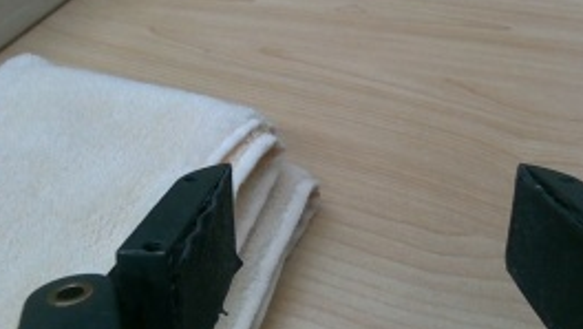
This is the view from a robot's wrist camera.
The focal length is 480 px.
Question: Compared to the spot at pixel (241,188), how much farther from the lens is the spot at pixel (319,54)?
Answer: 11.2 centimeters

Question: Compared to the spot at pixel (555,219), how much farther from the lens is the spot at pixel (332,25)?
Answer: 22.8 centimeters

Question: Compared to the spot at pixel (89,107), how much farther from the lens is the spot at pixel (367,124)?
Answer: 4.1 centimeters

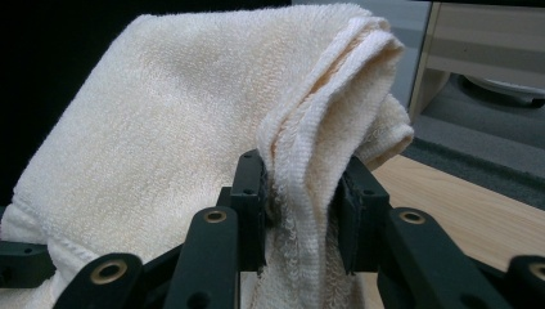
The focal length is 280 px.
Question: Compared to the spot at pixel (274,246), how much farther from the lens is the spot at pixel (79,188)?
Answer: 2.2 centimeters

Question: Compared to the spot at pixel (103,179), how much farther from the lens is the spot at pixel (503,174)?
Answer: 103.6 centimeters

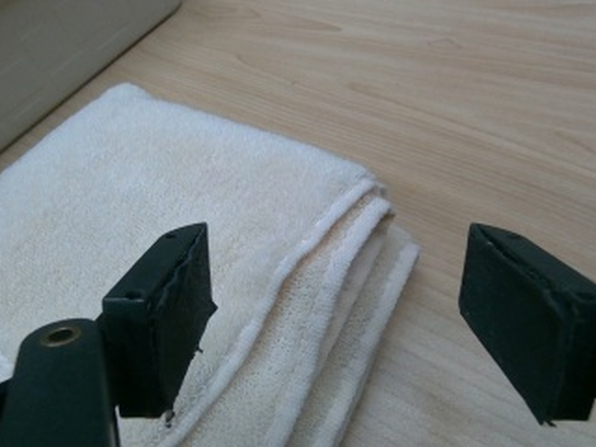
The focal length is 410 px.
Question: Compared to the spot at pixel (276,382), how much farther from the lens is the spot at pixel (433,36)?
Answer: 13.9 centimeters

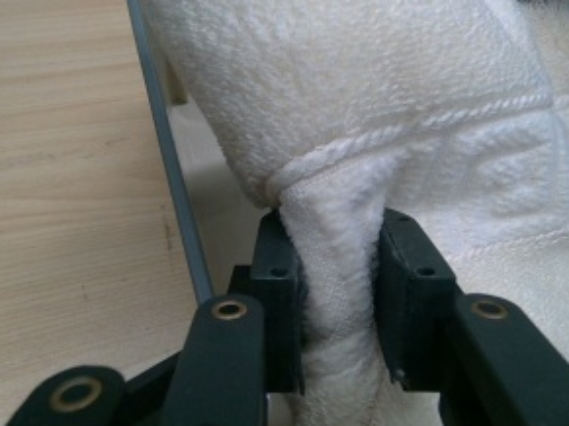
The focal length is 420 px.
Question: Compared to the spot at pixel (503,280), how much farther from the lens is the spot at pixel (92,40)?
Answer: 19.7 centimeters

